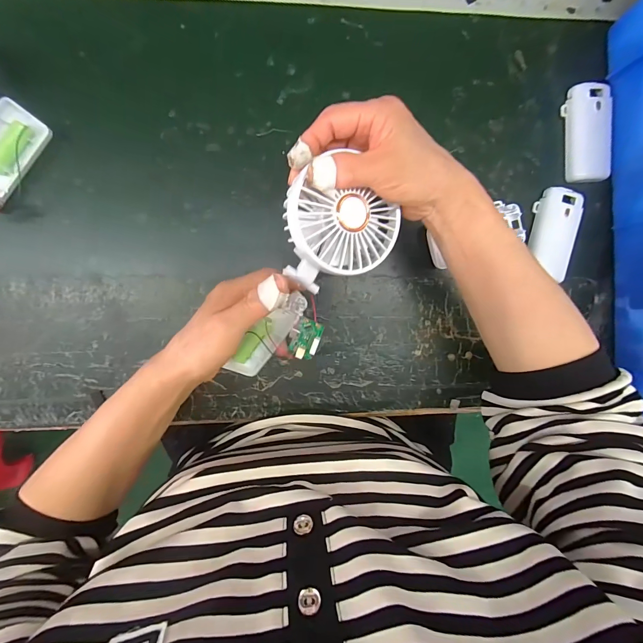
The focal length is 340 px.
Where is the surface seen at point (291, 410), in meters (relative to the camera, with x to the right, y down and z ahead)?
(-0.030, 0.091, 0.343)

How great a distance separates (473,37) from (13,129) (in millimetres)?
434

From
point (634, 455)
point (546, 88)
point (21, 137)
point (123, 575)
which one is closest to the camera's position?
point (123, 575)

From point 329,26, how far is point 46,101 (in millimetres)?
268

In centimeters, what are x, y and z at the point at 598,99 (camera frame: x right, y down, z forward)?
(27.6, -22.0, 33.5)

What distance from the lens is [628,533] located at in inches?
7.22

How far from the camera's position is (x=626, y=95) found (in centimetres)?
32.4

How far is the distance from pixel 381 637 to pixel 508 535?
0.09 meters

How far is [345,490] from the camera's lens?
0.23 m

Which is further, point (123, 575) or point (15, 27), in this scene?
point (15, 27)

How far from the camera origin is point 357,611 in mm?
168

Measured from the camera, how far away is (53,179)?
1.007 feet

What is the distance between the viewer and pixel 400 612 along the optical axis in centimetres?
16.1

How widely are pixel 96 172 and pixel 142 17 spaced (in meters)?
0.14

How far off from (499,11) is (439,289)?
0.28 meters

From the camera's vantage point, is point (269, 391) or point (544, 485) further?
point (269, 391)

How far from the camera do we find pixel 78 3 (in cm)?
30.1

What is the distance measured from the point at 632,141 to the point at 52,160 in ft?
1.78

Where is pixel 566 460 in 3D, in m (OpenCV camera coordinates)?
(0.164, 0.093, 0.225)

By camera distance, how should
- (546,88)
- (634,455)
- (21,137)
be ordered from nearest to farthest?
(634,455)
(21,137)
(546,88)

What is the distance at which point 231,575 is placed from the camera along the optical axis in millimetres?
186

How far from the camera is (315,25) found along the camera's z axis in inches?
12.45

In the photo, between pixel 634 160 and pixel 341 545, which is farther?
pixel 634 160
